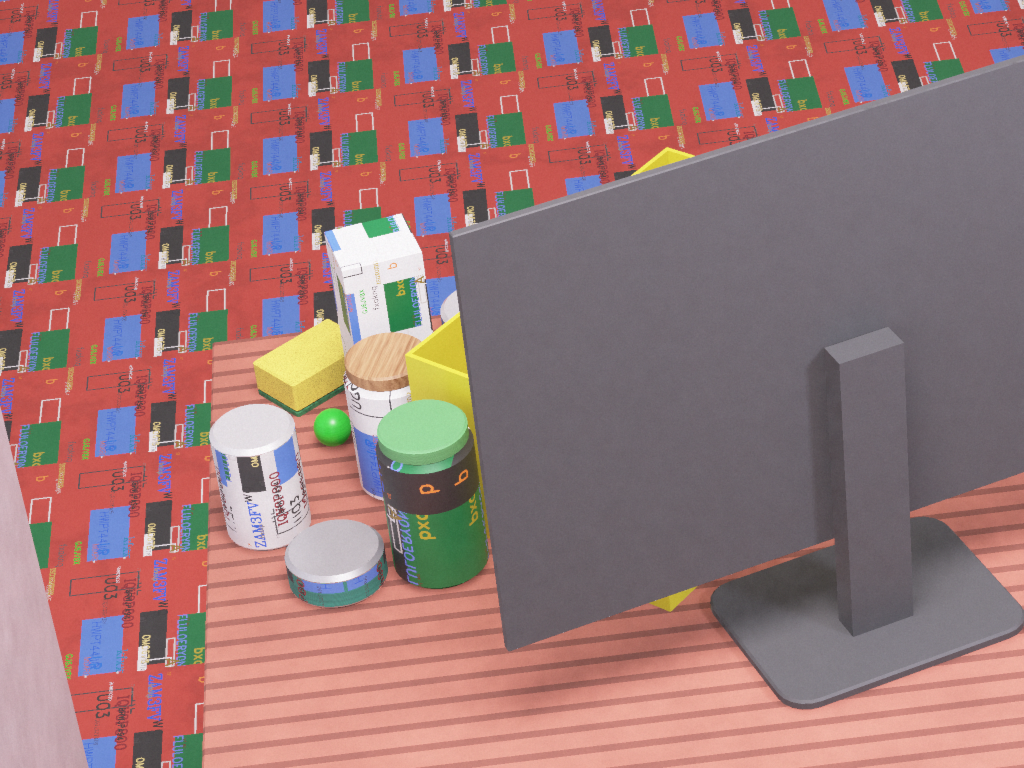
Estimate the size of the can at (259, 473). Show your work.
Real size ≈ 12.7 cm
Endpoints: (246, 405), (275, 549)
Size in pixels = √((275 − 246)² + (549 − 405)²) = 147 px
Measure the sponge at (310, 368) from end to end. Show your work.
Real size ≈ 8.5 cm
Endpoints: (264, 396), (342, 350)
Size in pixels = √((342 − 264)² + (396 − 350)²) = 91 px
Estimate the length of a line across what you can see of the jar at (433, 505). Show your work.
Real size ≈ 16.1 cm
Endpoints: (418, 400), (445, 587)
Size in pixels = √((445 − 418)² + (587 − 400)²) = 189 px
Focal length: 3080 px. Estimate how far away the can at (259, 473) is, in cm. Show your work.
Distance from the camera = focal length × real size ÷ size in pixels = 3080 × 12.7 ÷ 147 = 266.1 cm
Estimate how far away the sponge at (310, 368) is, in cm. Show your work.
Distance from the camera = focal length × real size ÷ size in pixels = 3080 × 8.5 ÷ 91 = 287.7 cm
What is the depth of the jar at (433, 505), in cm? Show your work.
Distance from the camera = focal length × real size ÷ size in pixels = 3080 × 16.1 ÷ 189 = 262.4 cm
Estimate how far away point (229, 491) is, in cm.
264.1
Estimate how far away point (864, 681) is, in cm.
243.9
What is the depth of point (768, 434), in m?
2.37
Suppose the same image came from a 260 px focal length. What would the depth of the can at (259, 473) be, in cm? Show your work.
Distance from the camera = focal length × real size ÷ size in pixels = 260 × 12.7 ÷ 147 = 22.5 cm
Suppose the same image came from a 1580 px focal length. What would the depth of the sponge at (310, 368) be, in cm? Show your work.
Distance from the camera = focal length × real size ÷ size in pixels = 1580 × 8.5 ÷ 91 = 147.6 cm
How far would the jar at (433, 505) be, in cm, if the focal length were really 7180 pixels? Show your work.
Distance from the camera = focal length × real size ÷ size in pixels = 7180 × 16.1 ÷ 189 = 611.6 cm
